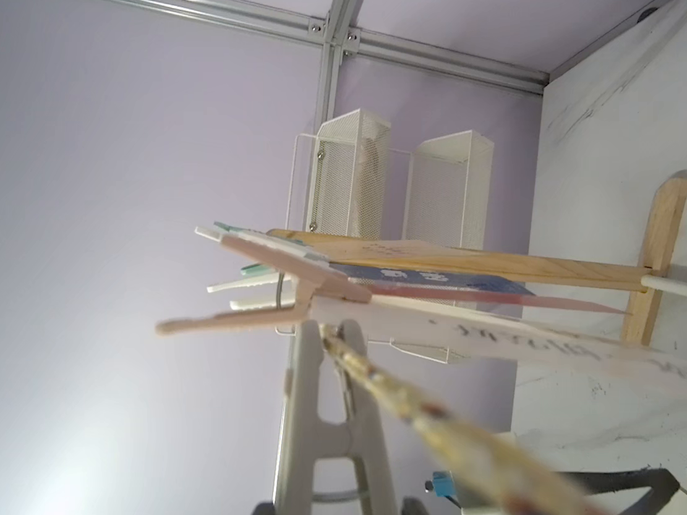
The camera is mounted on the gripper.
Q: Depth to the spot at 443,122, please.
A: 78.6 centimeters.
Q: Tell me how far into the scene the spot at 63,379 sits, measured from the camera.
A: 65.4 centimeters.
Q: Need to know if the spot at 569,15 is further from the camera than the spot at 365,361.
A: Yep.
Q: what depth is the spot at 44,59 at
A: 66.6 centimeters.
Q: Quick one: depth of the spot at 30,208?
A: 65.6 centimeters.
Q: depth from camera for the spot at 613,417
A: 53.1 centimeters.
